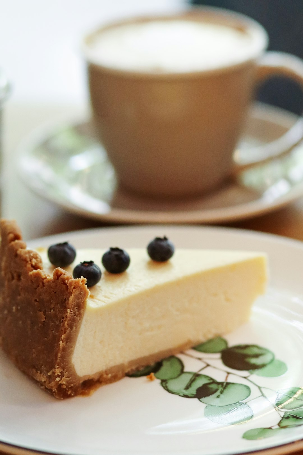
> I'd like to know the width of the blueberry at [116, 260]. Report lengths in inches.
0.5
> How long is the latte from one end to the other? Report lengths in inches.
3.5
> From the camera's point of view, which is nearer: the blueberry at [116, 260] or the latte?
blueberry
